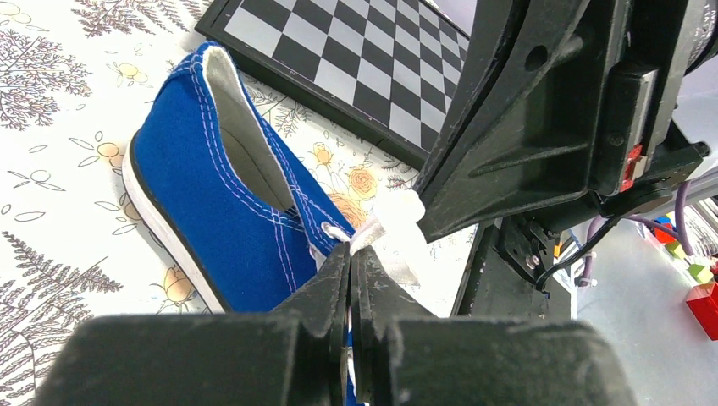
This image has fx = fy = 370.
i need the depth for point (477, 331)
About 0.032 m.
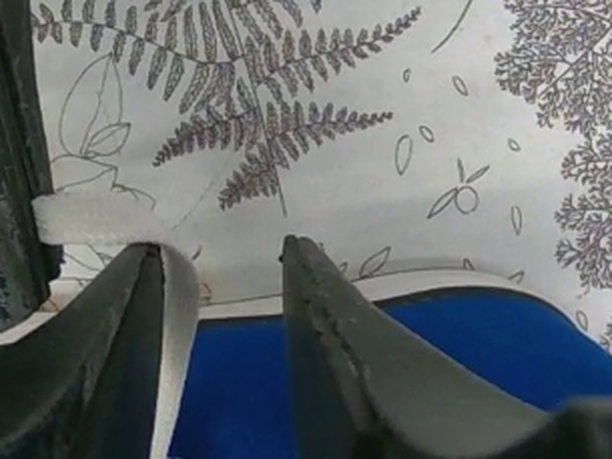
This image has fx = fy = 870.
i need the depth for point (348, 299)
About 0.114 m.
